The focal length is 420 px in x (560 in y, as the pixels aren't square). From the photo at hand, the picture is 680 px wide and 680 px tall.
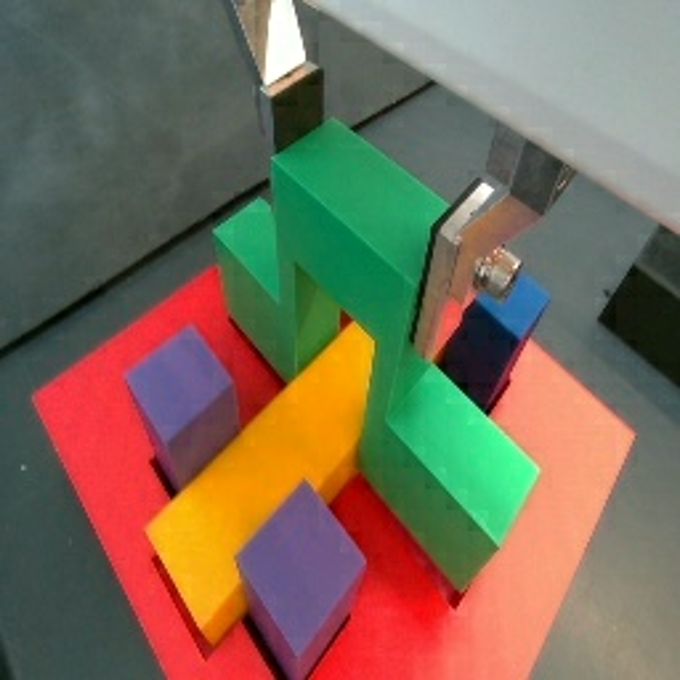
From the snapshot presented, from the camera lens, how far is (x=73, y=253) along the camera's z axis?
0.30 m

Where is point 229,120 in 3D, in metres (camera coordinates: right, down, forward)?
(-0.089, -0.146, 0.363)

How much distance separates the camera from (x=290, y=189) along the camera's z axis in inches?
5.64

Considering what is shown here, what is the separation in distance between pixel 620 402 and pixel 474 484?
222 millimetres

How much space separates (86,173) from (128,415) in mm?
171

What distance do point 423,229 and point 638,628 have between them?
22.8 centimetres

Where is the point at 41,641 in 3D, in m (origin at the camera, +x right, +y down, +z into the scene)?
(-0.145, 0.112, 0.206)

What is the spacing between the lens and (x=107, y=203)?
312 mm

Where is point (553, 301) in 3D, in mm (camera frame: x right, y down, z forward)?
(187, -26, 349)

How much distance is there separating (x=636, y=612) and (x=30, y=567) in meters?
0.34

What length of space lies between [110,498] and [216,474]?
0.06 m

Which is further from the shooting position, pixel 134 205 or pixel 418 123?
pixel 418 123

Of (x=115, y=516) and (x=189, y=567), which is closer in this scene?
(x=189, y=567)

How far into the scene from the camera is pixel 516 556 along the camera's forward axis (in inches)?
7.50

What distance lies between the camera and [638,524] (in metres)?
0.26

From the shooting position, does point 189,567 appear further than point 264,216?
No

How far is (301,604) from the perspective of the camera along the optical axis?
0.405ft

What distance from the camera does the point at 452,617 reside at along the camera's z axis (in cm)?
17.6

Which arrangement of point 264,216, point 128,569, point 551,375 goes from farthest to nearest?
point 551,375, point 264,216, point 128,569

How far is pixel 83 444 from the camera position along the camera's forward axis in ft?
0.66

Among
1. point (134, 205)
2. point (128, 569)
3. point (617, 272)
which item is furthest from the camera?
point (617, 272)

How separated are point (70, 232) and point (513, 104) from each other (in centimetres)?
32.2

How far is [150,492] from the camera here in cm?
19.2
